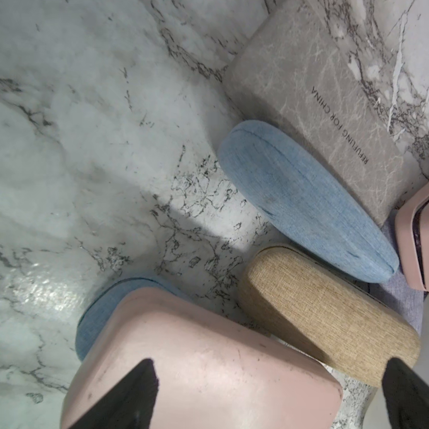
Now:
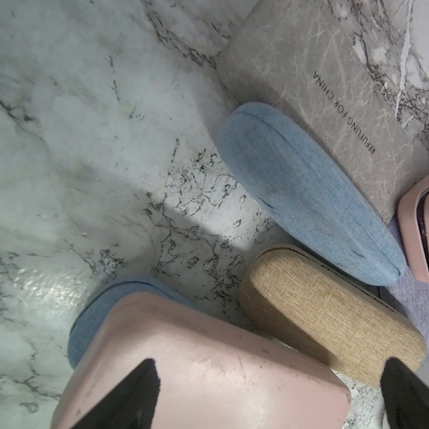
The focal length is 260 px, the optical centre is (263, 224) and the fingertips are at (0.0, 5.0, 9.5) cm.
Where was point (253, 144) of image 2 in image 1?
[253, 159]
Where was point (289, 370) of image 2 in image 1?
[285, 364]
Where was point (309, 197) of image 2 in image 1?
[305, 204]
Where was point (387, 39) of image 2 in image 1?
[380, 58]
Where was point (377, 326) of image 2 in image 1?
[371, 319]
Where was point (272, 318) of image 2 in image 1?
[269, 313]
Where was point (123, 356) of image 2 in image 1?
[133, 344]
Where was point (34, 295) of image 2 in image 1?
[44, 289]
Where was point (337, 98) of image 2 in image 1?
[333, 111]
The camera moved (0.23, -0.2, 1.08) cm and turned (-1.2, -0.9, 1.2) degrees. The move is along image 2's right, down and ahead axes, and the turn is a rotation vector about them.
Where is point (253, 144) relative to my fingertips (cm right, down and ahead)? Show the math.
Match in image 1: (253, 159)
Lens distortion: small
With the camera's turn undone = (253, 159) rotated by (1.2, 0.9, -1.2) degrees = (256, 153)
Disparity in y = 153 - 144 = 9 px, too small to triangulate
Depth ~ 13.2 cm
Right of the camera ~ -0.5 cm
Down from the camera ~ -3.8 cm
Offset = (right, down, depth) - fingertips = (-0.5, -3.8, 13.2) - (0.0, 5.0, 9.5) = (-0.5, -8.8, 3.7) cm
Between the fingers? no
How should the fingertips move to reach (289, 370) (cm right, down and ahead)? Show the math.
Match in image 1: (285, 364)
Lens distortion: small
With the camera's turn undone = (285, 364) rotated by (1.2, 0.9, -1.2) degrees = (292, 357)
Disparity in y = 357 - 370 = -13 px
Pixels from centre = 357 - 224 = 133 px
Depth = (focal length * move down - pixels from centre * move ahead) / disparity = (260 * (-0.2) - 133 * 1.08) / (-13) = (-52 - 143.64) / (-13) = -195.64 / (-13) = 15.0 cm
Right of the camera ~ 1.5 cm
Down from the camera ~ 7.8 cm
Offset = (right, down, depth) - fingertips = (1.5, 7.8, 15.0) - (0.0, 5.0, 9.5) = (1.5, 2.8, 5.5) cm
Between the fingers? no
